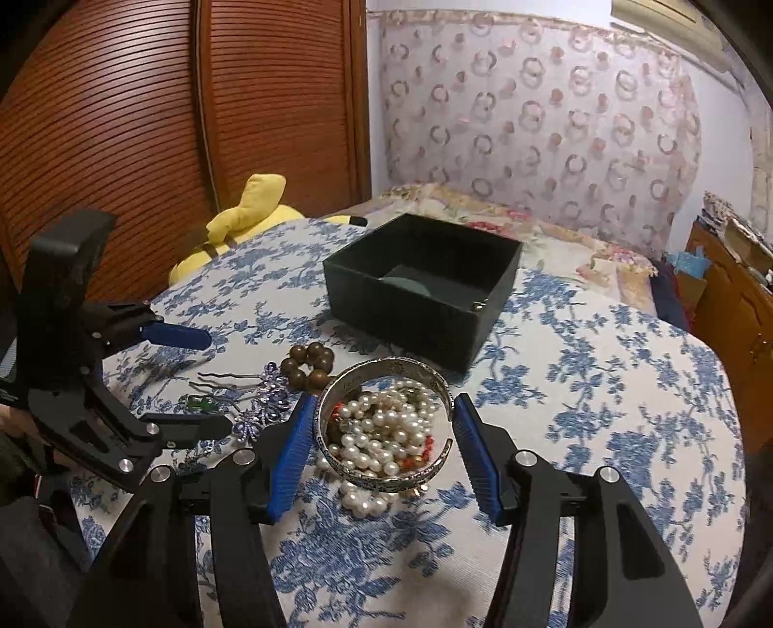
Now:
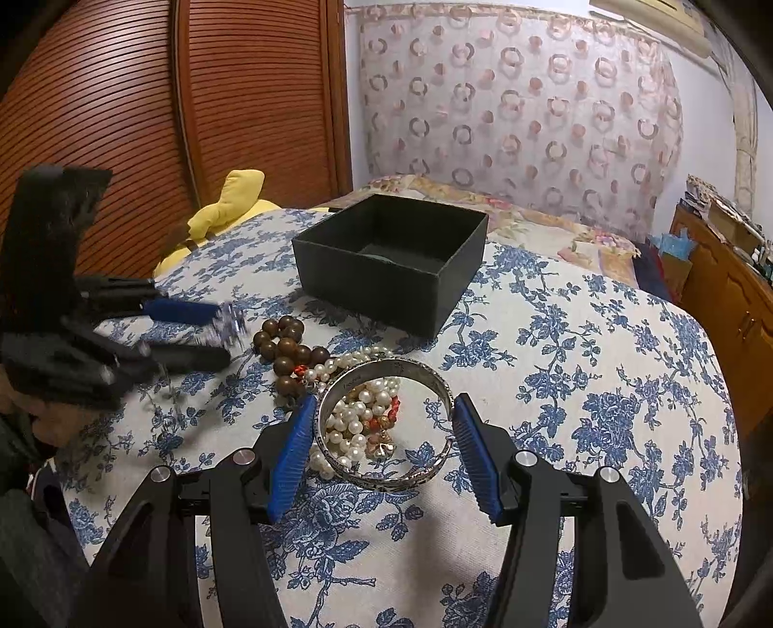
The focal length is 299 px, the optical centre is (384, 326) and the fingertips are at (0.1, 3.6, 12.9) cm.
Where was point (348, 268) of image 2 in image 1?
[382, 297]
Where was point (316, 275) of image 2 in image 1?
[346, 300]
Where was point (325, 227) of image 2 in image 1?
[355, 249]
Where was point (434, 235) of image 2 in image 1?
[467, 261]
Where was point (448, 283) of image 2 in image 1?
[484, 317]
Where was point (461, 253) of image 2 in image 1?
[498, 287]
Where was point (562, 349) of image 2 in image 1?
[589, 385]
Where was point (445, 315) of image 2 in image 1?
[478, 347]
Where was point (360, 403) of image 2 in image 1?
[395, 443]
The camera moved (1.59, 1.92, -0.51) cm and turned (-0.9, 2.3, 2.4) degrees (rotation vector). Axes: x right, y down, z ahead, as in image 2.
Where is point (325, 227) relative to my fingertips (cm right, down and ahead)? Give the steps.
Match in image 1: (355, 249)
Lens distortion: too large to triangulate
Estimated depth ≈ 25.5 cm
Right of the camera ≈ -5.4 cm
Down from the camera ≈ -8.9 cm
Offset = (right, down, depth) - fingertips = (-5.4, -8.9, 25.5) - (0.1, 3.6, 12.9) = (-5.5, -12.5, 12.6) cm
Between the fingers? no
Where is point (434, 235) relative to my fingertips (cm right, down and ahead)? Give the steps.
Match in image 1: (467, 261)
Lens distortion: small
Corrected for the turn = (467, 261) rotated by (0.9, -2.3, -2.4) degrees = (452, 254)
Shift in y = 254 - 235 = 19 px
Pixels from centre = 254 - 326 = -72 px
Depth = (focal length × move down - pixels from centre × move ahead) / shift = (299 × 1.92 - (-72) × (-0.51)) / 19 = (574.08 - 36.72) / 19 = 537.36 / 19 = 28.3 cm
Right of the camera ≈ 4.9 cm
Down from the camera ≈ -9.0 cm
Offset = (right, down, depth) - fingertips = (4.9, -9.0, 28.3) - (0.1, 3.6, 12.9) = (4.8, -12.6, 15.4) cm
Between the fingers? no
